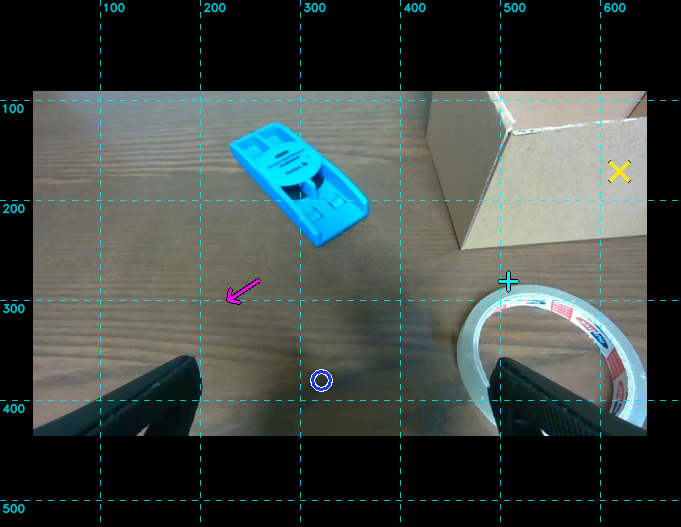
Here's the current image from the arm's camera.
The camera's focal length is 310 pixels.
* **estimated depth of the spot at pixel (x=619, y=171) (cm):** 17.1
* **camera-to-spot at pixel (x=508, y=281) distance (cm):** 21.1
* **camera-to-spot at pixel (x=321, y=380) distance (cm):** 18.5
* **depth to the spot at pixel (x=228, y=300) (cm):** 22.0
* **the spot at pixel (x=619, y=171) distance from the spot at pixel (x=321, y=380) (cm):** 20.6
